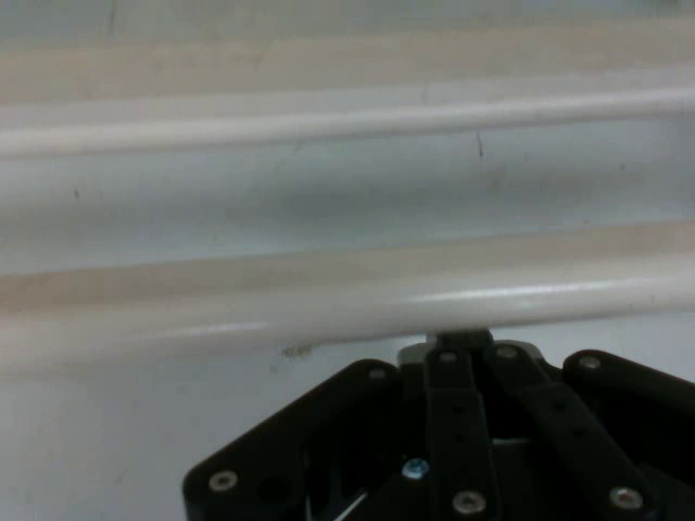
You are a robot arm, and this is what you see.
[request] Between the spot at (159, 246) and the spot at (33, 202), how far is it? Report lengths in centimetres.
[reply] 5.4 cm.
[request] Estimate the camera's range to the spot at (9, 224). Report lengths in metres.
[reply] 0.264 m.
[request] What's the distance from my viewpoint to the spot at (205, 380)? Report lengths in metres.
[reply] 0.229 m.
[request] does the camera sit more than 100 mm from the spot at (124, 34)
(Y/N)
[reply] Y.
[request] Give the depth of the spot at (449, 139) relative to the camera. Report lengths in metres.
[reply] 0.289 m.
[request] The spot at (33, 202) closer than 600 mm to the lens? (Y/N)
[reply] Y.
